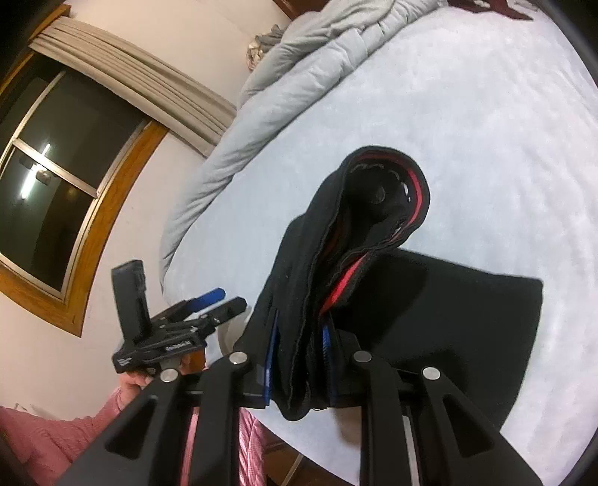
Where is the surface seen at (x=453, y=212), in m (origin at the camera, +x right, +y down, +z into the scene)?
(0.196, -0.053, 0.237)

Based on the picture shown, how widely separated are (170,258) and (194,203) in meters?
0.220

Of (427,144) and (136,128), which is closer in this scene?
(427,144)

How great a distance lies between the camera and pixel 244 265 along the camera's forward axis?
46.5 centimetres

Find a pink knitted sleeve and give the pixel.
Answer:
[56, 437]

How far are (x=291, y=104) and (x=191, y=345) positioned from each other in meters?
0.712

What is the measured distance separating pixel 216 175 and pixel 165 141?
0.768 metres

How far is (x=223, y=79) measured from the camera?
122.2cm

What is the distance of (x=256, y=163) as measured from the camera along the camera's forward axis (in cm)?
66.8

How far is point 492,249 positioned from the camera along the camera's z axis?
187 millimetres

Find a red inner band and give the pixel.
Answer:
[419,203]

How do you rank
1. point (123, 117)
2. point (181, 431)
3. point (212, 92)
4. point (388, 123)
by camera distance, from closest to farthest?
point (181, 431), point (388, 123), point (123, 117), point (212, 92)

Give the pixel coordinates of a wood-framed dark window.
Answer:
(56, 186)

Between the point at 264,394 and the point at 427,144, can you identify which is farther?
the point at 427,144

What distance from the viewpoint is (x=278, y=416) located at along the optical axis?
27.0 centimetres

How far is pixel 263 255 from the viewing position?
0.442 meters

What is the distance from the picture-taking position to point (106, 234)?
873 mm

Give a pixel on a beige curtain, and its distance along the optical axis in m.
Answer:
(142, 86), 0.826 m

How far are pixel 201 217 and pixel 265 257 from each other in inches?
16.18

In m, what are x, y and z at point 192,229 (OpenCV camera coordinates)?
(-0.355, -0.084, 0.721)

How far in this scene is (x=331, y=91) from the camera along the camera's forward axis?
2.034ft

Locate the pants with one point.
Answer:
(358, 239)
